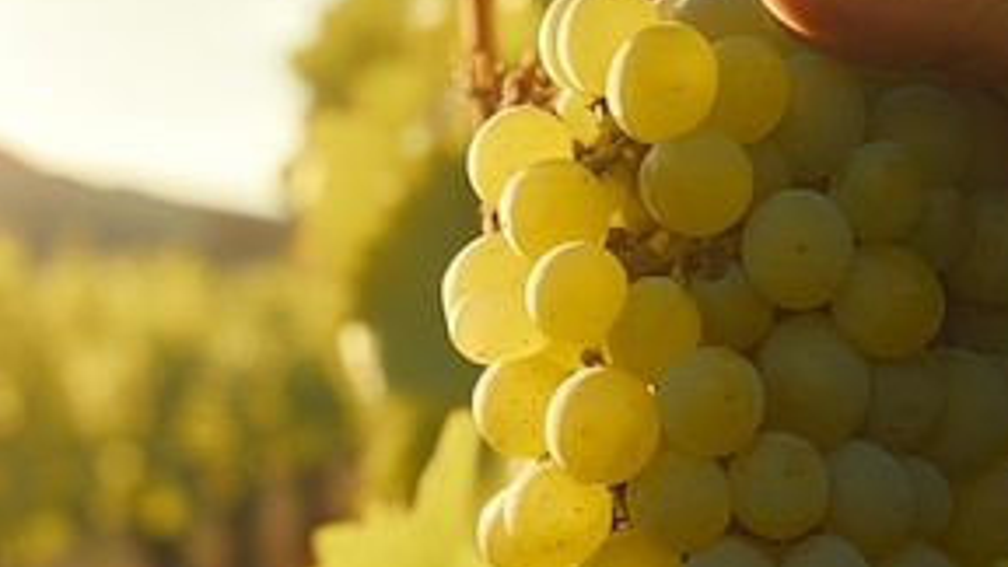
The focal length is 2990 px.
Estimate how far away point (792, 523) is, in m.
0.44
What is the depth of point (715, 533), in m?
0.45
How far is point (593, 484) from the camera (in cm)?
45.3
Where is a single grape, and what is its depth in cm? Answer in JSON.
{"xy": [813, 379], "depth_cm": 45.4}
